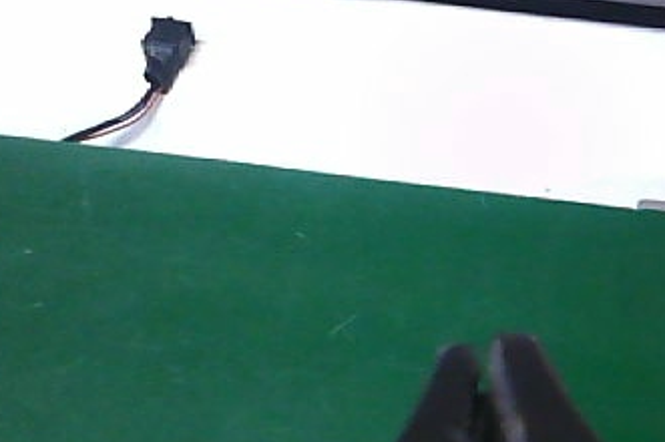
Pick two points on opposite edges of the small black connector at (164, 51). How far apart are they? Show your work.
True span ≈ 3.5 cm
Edges: (149, 81), (180, 20)
Span in pixels = √((180 − 149)² + (81 − 20)²) = 68 px
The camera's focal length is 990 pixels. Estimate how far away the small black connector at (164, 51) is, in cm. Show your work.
Depth = focal length × true span ÷ span in pixels = 990 × 3.5 ÷ 68 = 51.0 cm
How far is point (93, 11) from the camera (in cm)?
52.3
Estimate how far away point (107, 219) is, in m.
0.356
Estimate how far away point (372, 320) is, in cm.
33.6
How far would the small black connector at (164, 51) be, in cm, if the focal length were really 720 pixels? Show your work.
Depth = focal length × true span ÷ span in pixels = 720 × 3.5 ÷ 68 = 37.1 cm
